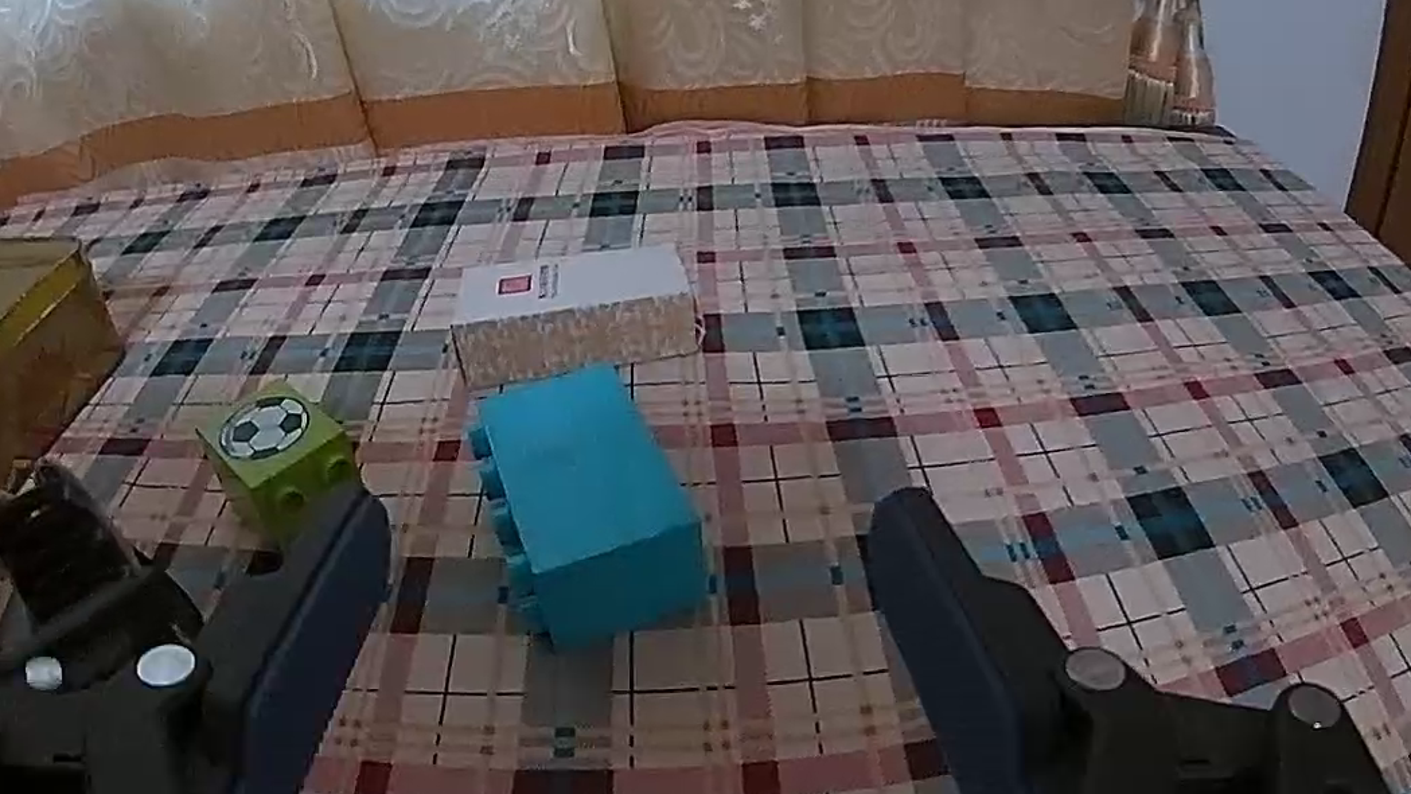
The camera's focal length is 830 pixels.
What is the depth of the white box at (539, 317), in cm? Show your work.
Actual span ≈ 7.8 cm
Endpoints: (452, 335), (691, 288)
Span in pixels = √((691 - 452)² + (335 - 288)²) = 244 px
Distance = focal length × actual span / span in pixels = 830 × 7.8 / 244 = 26.5 cm
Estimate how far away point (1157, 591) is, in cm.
17.2
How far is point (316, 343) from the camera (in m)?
0.304
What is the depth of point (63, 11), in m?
0.427
